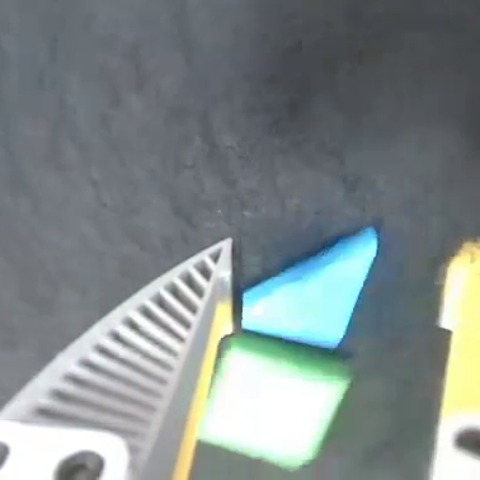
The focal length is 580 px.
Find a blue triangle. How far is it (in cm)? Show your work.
Position in the image: (307, 293)
Opposite edges: (299, 261), (342, 339)
Span in the image = √((342 - 299)² + (339 - 261)²) = 89 px
Actual span ≈ 2.5 cm
Depth = focal length × actual span / span in the image = 580 × 2.5 / 89 = 16.3 cm
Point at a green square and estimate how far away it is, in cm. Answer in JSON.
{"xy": [271, 396], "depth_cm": 15.0}
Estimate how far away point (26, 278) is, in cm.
16.0
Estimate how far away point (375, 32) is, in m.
0.133
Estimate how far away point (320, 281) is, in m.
0.152
